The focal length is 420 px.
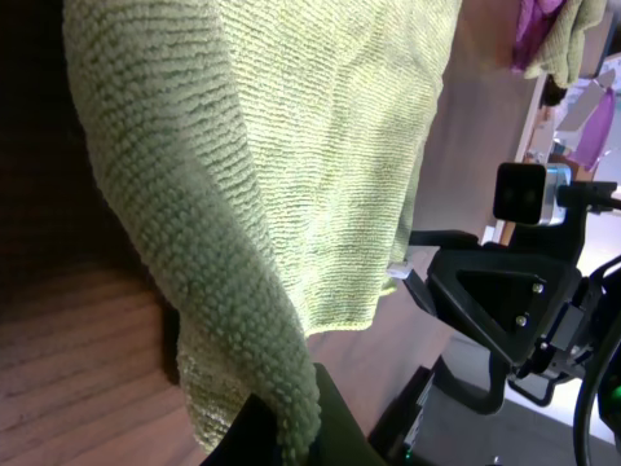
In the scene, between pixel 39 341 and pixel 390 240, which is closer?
pixel 39 341

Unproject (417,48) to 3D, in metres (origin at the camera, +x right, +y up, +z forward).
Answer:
(0.056, 0.098, 0.225)

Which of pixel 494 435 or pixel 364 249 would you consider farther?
pixel 494 435

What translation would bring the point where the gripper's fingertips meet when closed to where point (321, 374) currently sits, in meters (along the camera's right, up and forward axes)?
(0.007, 0.006, -0.011)

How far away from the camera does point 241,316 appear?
79 millimetres

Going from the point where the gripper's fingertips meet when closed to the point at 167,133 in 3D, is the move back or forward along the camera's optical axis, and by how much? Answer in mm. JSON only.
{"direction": "back", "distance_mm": 17}

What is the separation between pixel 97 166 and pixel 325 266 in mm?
133

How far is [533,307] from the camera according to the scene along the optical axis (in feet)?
0.803

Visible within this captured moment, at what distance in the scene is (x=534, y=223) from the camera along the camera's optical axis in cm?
27.6

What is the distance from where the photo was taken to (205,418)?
11.9cm

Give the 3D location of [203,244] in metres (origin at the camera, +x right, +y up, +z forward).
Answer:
(-0.020, -0.002, 0.079)

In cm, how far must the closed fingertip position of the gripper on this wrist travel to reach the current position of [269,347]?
2.0

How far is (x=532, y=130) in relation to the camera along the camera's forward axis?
1142 mm

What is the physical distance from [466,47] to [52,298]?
35.3 centimetres

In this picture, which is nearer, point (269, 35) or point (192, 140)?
point (192, 140)

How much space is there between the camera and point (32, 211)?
80 mm

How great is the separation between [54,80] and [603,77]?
4.889ft

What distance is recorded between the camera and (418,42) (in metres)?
0.223

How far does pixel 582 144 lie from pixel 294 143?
1.778 metres

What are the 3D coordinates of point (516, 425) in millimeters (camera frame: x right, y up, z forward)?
(1422, -1328, 2942)

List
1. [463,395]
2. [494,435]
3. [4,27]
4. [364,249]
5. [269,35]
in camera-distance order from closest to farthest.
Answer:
[4,27]
[269,35]
[364,249]
[463,395]
[494,435]

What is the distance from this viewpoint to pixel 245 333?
0.079m

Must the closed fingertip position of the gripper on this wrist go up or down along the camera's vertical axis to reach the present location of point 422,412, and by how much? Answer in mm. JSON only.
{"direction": "down", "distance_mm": 206}

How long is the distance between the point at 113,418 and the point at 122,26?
0.335 ft

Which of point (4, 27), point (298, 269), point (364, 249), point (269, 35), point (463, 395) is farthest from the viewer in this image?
point (463, 395)

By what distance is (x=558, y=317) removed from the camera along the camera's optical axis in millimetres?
257

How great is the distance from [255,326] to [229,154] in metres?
0.040
